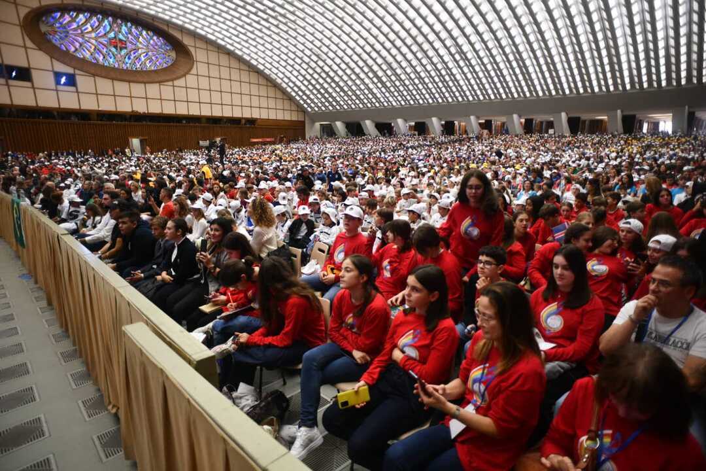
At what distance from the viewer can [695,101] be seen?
110 feet

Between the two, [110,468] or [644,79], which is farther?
[644,79]

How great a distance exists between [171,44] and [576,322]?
162 ft

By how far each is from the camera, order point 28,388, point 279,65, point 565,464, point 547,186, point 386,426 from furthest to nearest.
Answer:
point 279,65 > point 547,186 > point 28,388 > point 386,426 > point 565,464

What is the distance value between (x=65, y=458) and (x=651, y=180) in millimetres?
10060

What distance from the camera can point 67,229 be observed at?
815cm

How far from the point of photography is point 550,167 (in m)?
17.8

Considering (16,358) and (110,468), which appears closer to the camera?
(110,468)

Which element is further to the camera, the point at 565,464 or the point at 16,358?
the point at 16,358

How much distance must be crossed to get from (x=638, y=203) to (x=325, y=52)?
148 ft

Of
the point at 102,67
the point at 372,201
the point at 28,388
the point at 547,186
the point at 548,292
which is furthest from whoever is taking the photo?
the point at 102,67

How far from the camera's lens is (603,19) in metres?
29.1

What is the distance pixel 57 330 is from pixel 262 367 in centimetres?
354

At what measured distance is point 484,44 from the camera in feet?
115

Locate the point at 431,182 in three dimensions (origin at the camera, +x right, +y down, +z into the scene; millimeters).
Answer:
(2699, -1818, 12352)

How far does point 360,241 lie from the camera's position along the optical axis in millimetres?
4887

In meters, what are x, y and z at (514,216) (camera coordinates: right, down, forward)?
(2.46, -0.28, 5.44)

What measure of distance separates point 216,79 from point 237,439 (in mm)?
49838

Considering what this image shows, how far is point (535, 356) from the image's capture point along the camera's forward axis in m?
1.95

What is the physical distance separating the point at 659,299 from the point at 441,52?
41.7 metres

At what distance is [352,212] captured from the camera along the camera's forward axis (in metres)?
4.82

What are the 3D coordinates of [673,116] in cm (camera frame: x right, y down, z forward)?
(3192, -1188, 3559)

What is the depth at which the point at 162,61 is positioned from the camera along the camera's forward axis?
39.4 meters
